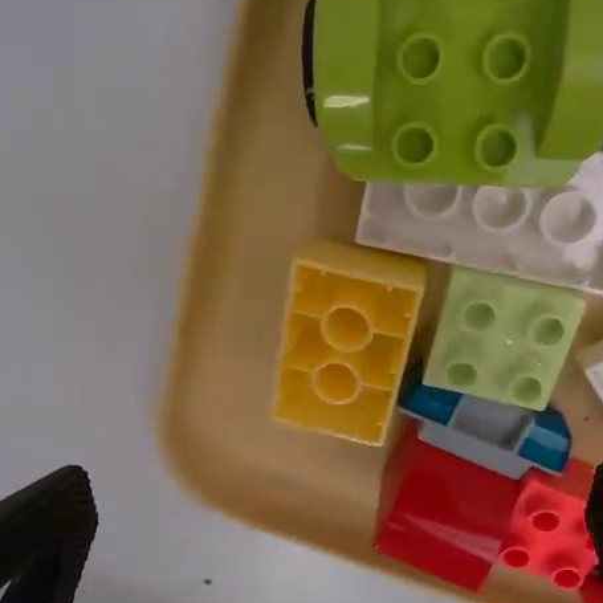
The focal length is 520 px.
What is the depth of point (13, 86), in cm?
15.2
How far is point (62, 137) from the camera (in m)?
0.155
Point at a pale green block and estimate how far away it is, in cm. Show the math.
Pixel: (506, 337)
Endpoints: (438, 322), (567, 354)
Span in the image = sqrt((567 - 438)^2 + (354 - 322)^2) = 133 px
Physical span: about 3.5 cm
Depth = focal length * physical span / span in the image = 520 * 3.5 / 133 = 13.7 cm
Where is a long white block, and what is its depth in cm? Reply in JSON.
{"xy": [509, 221], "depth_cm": 13.0}
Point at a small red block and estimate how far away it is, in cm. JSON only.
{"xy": [550, 528], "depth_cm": 15.5}
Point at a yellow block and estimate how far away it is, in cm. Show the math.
Pixel: (349, 342)
Endpoints: (323, 432), (364, 250)
Span in the image = sqrt((364 - 323)^2 + (432 - 250)^2) = 187 px
Physical span: about 5.3 cm
Depth = focal length * physical span / span in the image = 520 * 5.3 / 187 = 14.7 cm
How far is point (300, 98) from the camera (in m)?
0.140
